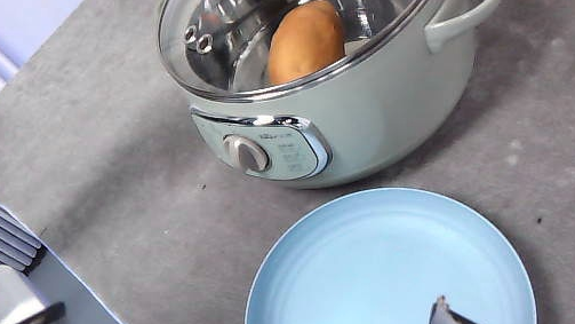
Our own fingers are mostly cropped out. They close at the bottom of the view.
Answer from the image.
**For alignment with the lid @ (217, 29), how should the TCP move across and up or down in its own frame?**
Left by 2.9 centimetres, up by 6.2 centimetres.

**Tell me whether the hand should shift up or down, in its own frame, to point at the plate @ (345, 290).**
Down.

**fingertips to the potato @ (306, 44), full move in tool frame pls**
Right by 4.5 centimetres, up by 5.2 centimetres, forward by 31.8 centimetres.

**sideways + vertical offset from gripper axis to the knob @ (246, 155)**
Left by 0.3 centimetres, down by 2.8 centimetres.

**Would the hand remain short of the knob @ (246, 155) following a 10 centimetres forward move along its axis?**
Yes.

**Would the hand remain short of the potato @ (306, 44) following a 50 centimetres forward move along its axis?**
No.

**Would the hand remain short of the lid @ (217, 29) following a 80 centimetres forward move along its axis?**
No.

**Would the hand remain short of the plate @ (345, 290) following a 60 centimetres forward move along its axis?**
No.

